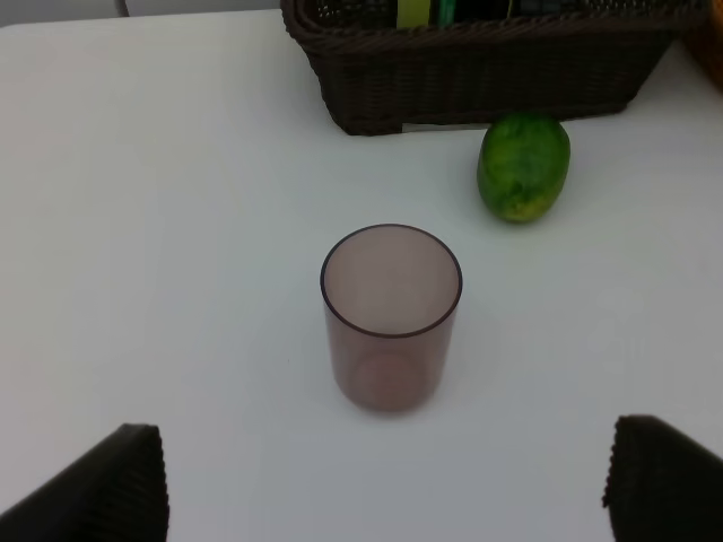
The range from the camera to the upright translucent purple-brown cup at <392, 322> is 15.3 inches.
For the surface at <514, 394> versus the surface at <208, 20>, the deeper object is the surface at <208, 20>.
Measured from the camera, the surface at <250, 367> is 16.7 inches away.
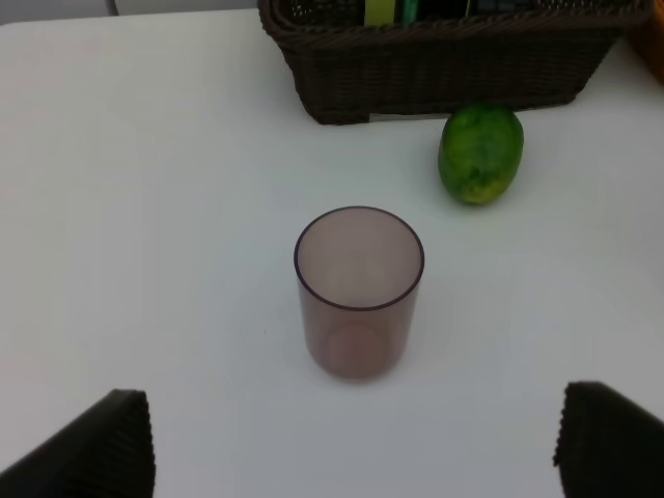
The range from the camera to the cup at <360, 292> is 15.3 inches.
For the surface at <249, 468> versus the surface at <134, 312>, the deeper object is the surface at <134, 312>.
Measured from the camera, the surface at <339, 185> is 19.9 inches away.
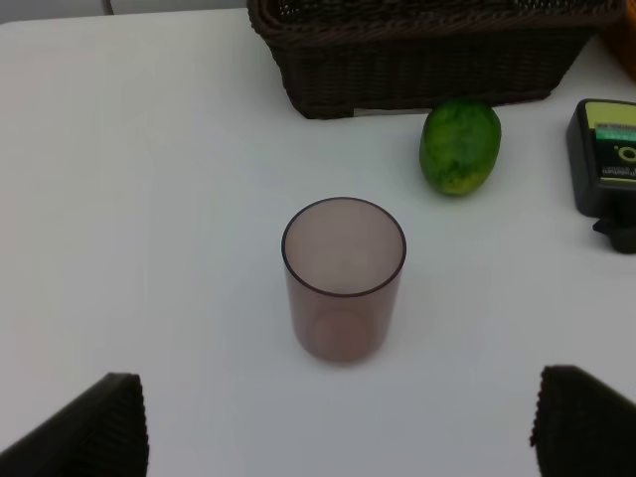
The range from the camera to the black pump bottle at <606, 160> is 17.8 inches.
For the purple-brown cup at <345, 279> versus the green fruit at <459, 146>, the deeper object is the green fruit.
Measured from the camera, the surface at <21, 369> is 16.0 inches away.
